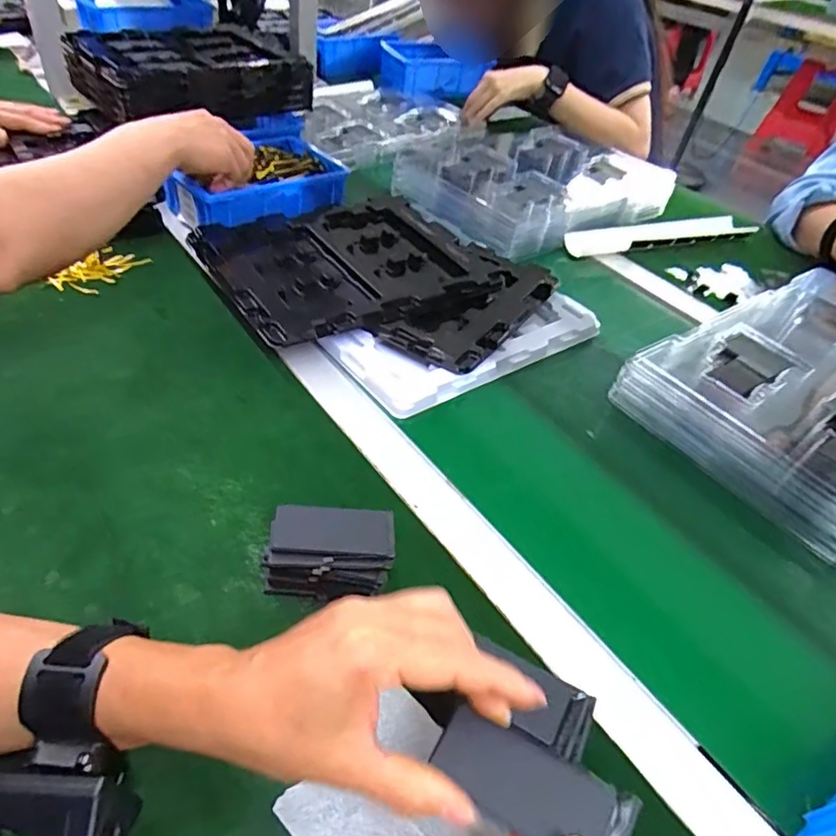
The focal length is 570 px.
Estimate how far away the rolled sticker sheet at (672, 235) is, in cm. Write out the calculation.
Endpoints: (565, 250), (758, 227)
True size ≈ 26.0 cm
Apparent size = √((758 − 565)² + (250 − 227)²) = 194 px
Distance from the camera = focal length × true size / apparent size = 570 × 26.0 / 194 = 76.4 cm
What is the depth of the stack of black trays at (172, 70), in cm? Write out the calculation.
Endpoints: (70, 74), (313, 74)
True size ≈ 32.6 cm
Apparent size = 313 − 70 = 243 px
Distance from the camera = focal length × true size / apparent size = 570 × 32.6 / 243 = 76.5 cm
